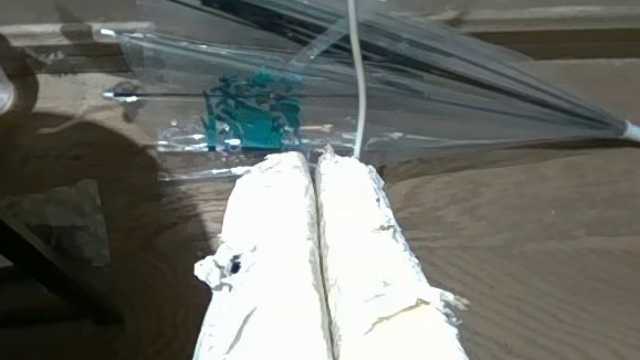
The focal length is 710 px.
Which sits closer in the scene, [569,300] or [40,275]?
[40,275]

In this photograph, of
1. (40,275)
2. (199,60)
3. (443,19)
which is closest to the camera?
(40,275)

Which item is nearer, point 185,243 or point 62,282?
point 62,282

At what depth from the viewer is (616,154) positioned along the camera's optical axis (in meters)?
0.813

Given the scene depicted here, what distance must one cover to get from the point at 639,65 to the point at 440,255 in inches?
12.96

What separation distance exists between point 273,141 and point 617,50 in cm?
41.4

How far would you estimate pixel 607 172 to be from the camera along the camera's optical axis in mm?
804

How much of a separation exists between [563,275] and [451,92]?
0.720 ft

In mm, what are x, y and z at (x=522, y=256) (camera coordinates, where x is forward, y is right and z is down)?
(762, 207, 81)

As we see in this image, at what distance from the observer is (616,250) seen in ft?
2.513

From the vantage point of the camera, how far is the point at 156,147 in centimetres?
81.1

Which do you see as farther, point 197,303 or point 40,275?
point 197,303

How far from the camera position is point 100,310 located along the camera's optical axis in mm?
673

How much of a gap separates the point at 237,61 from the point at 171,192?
183 mm

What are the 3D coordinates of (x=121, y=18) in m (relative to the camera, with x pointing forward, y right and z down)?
(0.785, -0.221, -0.178)

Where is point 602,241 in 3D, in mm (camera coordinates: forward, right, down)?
(770, 291, 65)

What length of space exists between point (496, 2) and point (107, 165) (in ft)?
1.516

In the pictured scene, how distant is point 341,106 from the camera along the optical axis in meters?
0.739

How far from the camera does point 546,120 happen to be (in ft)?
2.580

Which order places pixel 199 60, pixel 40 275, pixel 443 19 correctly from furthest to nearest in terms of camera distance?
1. pixel 443 19
2. pixel 199 60
3. pixel 40 275

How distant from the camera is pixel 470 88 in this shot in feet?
2.465

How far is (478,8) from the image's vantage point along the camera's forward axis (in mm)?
803

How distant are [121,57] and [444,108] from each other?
1.249 feet
